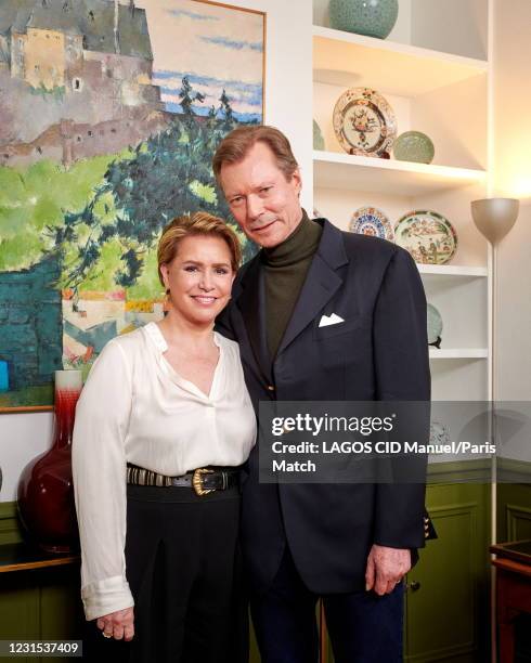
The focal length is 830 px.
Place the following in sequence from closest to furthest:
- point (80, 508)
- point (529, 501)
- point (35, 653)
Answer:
point (80, 508)
point (35, 653)
point (529, 501)

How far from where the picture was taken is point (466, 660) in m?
3.33

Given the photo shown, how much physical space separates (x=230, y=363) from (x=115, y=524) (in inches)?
18.7

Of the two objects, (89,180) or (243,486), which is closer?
(243,486)

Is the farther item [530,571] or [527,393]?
[527,393]

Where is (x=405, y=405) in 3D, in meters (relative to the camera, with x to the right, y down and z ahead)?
(0.33, 0.17, 1.95)

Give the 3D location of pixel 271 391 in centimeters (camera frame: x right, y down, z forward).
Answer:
(1, 14, 201)

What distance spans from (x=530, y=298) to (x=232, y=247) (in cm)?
164

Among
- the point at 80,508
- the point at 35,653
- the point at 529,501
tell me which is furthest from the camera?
the point at 529,501

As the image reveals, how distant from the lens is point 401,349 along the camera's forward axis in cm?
192

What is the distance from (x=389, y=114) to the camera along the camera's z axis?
3387mm

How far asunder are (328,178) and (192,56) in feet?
2.60

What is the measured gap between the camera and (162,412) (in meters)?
1.90

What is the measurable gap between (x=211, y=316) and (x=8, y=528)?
39.9 inches

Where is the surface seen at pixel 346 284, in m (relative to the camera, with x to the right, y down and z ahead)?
(0.19, -0.11, 2.00)

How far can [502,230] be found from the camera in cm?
323

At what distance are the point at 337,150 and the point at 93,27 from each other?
120cm

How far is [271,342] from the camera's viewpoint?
203 cm

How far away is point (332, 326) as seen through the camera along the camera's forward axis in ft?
6.46

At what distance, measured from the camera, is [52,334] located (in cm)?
253

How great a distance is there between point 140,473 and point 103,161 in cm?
113

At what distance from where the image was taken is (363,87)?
347 cm

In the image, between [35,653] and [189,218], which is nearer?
[189,218]
